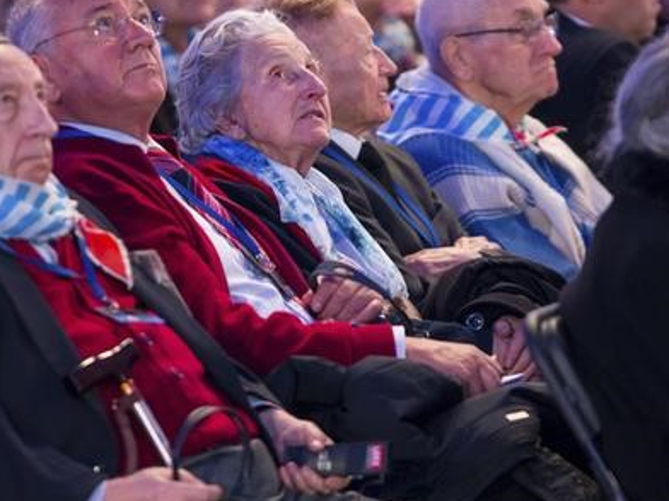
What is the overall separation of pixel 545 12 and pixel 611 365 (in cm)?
471

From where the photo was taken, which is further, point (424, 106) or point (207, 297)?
point (424, 106)

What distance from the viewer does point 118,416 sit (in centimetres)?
829

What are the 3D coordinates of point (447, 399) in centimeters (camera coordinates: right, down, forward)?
(23, 30, 927)

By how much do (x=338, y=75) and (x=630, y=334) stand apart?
144 inches

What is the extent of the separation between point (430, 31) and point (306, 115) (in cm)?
199

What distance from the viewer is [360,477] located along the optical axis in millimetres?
8965

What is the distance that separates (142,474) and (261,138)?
8.09ft

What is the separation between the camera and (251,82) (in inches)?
411

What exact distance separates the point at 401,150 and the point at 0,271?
3775mm

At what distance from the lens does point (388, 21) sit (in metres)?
14.9

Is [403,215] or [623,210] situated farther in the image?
[403,215]

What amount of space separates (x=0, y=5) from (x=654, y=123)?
5.23 m

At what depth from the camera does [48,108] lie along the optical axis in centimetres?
971

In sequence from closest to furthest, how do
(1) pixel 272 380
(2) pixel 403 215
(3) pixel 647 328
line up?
(3) pixel 647 328, (1) pixel 272 380, (2) pixel 403 215

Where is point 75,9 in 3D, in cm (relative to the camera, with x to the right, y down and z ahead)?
(-54, -51, 981)

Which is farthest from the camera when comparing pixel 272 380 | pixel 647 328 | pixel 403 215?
pixel 403 215

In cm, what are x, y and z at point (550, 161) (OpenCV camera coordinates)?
(57, -23, 1224)

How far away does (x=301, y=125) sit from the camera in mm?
10397

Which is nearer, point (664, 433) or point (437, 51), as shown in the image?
point (664, 433)

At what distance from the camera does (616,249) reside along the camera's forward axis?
7934mm

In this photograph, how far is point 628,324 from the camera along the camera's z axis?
785 centimetres

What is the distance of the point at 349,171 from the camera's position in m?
11.2
